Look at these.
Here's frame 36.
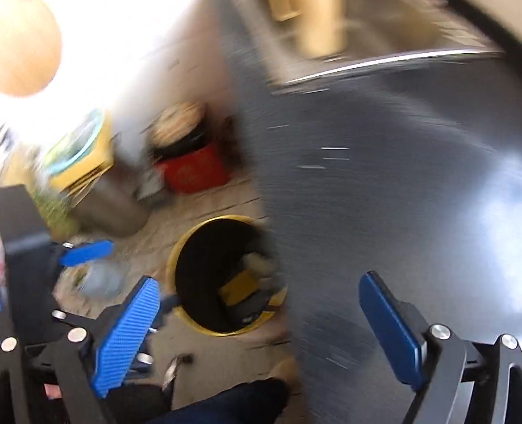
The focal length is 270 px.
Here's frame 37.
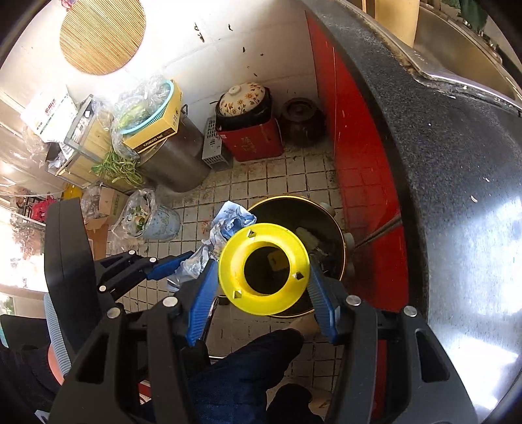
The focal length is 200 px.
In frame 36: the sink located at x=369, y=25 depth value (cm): 50.4
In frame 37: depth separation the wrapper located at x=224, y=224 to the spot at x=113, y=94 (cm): 51.6
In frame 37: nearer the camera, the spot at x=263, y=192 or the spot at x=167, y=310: spot at x=167, y=310
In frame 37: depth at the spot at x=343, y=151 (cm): 53.3
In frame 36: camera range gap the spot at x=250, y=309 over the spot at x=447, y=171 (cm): 47.9
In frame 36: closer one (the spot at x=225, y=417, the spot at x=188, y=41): spot at x=225, y=417
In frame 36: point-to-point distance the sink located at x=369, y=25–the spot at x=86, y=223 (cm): 124.0
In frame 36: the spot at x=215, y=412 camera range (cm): 37.1
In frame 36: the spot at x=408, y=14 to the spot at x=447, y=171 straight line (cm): 38.7
